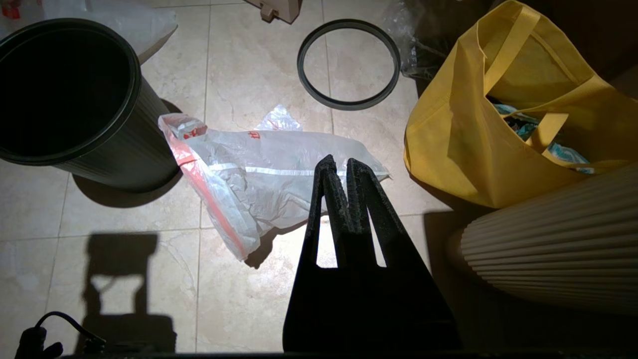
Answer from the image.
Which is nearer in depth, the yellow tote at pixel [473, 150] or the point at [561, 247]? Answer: The point at [561, 247], I think.
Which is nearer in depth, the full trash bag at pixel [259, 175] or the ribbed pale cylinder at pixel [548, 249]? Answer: The ribbed pale cylinder, I think.
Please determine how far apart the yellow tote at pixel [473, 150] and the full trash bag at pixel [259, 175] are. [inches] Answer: Around 14.5 inches.
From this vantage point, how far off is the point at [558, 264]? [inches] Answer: I'd say 14.6 inches.
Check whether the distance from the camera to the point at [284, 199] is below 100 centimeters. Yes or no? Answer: Yes
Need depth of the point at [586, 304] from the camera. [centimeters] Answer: Estimated at 40.5 centimeters.
